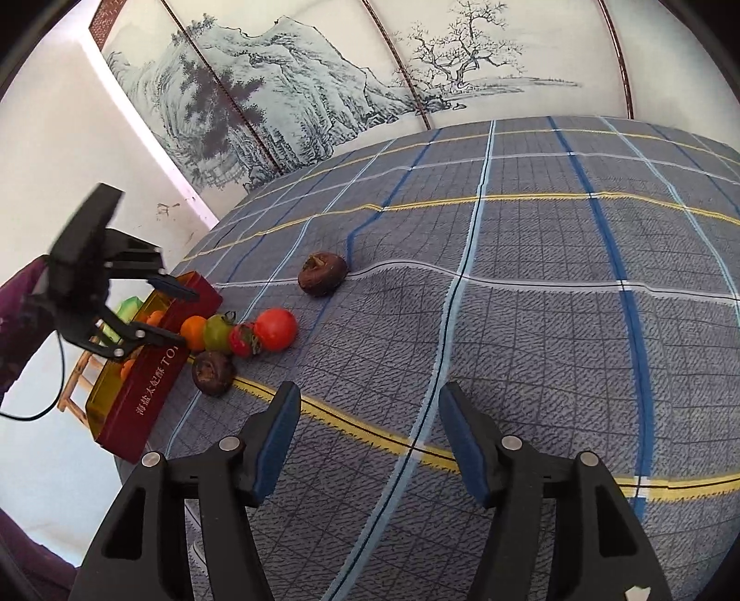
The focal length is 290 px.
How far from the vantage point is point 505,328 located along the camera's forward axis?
0.14m

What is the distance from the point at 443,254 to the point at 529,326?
8.7 centimetres

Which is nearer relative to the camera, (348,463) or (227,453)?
(227,453)

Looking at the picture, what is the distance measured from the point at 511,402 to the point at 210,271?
18.55 inches

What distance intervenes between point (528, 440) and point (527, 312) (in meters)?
0.07

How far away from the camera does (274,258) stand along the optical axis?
0.33 meters

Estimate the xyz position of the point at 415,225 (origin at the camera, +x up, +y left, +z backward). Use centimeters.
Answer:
(7.8, -4.1, -24.1)

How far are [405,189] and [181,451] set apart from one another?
1.141 feet

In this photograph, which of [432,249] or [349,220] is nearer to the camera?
[432,249]

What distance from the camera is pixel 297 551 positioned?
10.0 cm

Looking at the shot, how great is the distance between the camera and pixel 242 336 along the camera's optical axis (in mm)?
199

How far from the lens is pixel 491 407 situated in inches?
4.44

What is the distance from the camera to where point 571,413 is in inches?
3.62

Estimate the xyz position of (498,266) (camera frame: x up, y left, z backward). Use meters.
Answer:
(0.031, -0.084, -0.169)

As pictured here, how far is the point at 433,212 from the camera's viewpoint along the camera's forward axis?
0.25 metres

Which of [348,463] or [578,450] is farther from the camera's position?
[348,463]

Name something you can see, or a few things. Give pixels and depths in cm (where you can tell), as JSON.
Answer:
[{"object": "tin", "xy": [153, 384], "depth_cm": 22.8}, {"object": "wooden chair", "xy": [79, 370]}, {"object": "orange", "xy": [193, 333], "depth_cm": 24.2}, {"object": "green packet", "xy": [125, 308], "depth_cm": 42.9}]

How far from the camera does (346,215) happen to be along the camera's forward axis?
30.1 cm
